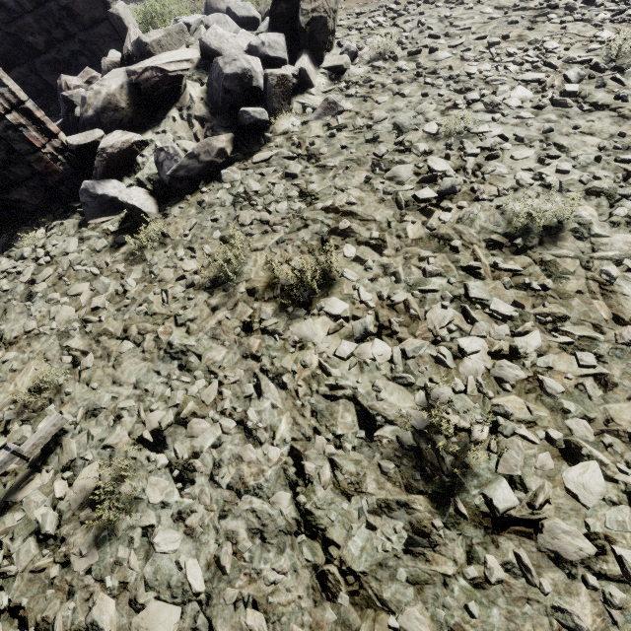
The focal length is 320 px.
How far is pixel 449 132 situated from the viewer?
2.93m

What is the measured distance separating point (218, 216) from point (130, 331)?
4.27 ft

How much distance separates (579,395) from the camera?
1.64 metres

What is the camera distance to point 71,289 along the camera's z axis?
2.94 meters

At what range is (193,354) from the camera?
230cm

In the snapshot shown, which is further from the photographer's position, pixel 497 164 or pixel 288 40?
pixel 288 40

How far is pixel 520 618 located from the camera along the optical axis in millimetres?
1294

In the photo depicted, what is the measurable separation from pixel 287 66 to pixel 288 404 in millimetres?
3692

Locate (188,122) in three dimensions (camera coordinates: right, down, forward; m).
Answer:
(-1.42, -2.16, 3.53)

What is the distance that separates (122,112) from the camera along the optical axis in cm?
354

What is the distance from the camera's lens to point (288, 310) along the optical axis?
7.54ft

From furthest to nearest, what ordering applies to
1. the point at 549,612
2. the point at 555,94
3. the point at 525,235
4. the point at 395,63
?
the point at 395,63 > the point at 555,94 > the point at 525,235 > the point at 549,612

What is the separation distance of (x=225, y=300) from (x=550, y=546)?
7.73 ft

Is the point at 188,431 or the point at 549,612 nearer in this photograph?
the point at 549,612

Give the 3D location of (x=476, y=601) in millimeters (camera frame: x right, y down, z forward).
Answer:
(688, 1223, 1347)

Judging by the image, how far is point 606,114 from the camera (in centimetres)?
262

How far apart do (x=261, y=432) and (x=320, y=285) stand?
1093 millimetres

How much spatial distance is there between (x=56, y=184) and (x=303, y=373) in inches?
145

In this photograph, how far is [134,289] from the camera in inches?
109

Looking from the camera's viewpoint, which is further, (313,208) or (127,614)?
(313,208)

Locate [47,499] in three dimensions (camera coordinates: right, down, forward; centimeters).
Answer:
(-169, 116, 199)

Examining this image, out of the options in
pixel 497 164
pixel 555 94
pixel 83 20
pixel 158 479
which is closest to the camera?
pixel 158 479

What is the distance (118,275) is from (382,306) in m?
2.42
